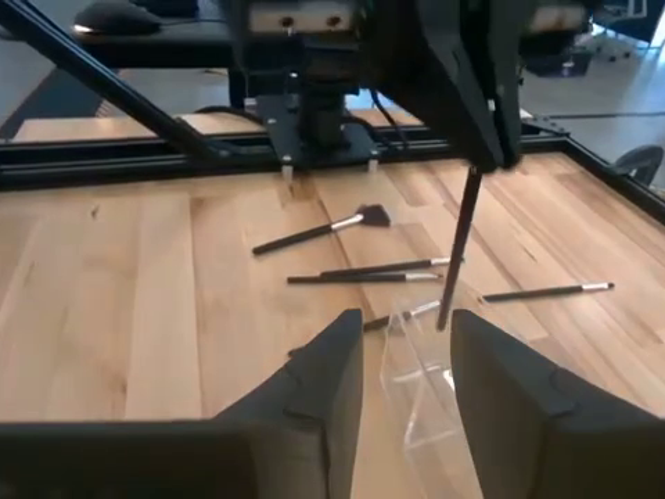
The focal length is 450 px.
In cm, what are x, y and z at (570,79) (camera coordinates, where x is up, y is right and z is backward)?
(141.0, 197.3, -358.1)

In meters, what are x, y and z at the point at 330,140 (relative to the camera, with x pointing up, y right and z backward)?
(0.131, -0.001, -0.545)

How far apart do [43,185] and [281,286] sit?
0.285 m

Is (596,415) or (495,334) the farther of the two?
(495,334)

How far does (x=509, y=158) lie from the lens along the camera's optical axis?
0.172m

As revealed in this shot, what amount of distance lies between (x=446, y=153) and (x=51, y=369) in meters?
0.486

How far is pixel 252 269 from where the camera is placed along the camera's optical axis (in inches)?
15.89

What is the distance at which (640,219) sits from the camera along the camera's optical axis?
19.85 inches

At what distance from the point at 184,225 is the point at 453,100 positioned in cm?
33.7

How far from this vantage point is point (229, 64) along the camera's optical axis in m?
0.791

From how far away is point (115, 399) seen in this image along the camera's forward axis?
0.299 m

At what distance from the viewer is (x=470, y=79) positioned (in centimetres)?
17.3

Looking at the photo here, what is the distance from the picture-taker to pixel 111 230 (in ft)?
1.431

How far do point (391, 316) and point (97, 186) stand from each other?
1.129ft

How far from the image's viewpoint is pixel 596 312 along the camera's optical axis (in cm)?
38.0

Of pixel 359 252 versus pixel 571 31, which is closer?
pixel 571 31

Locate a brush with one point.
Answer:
[462,250]

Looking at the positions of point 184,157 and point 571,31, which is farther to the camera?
point 184,157
